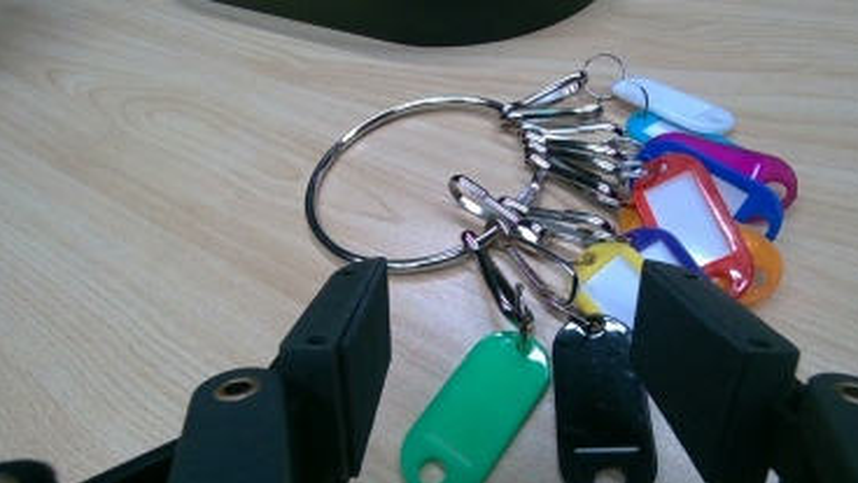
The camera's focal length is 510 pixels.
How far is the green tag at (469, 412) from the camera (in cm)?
12.5
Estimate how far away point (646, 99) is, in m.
0.178
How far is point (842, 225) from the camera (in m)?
0.149
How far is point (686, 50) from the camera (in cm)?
21.2
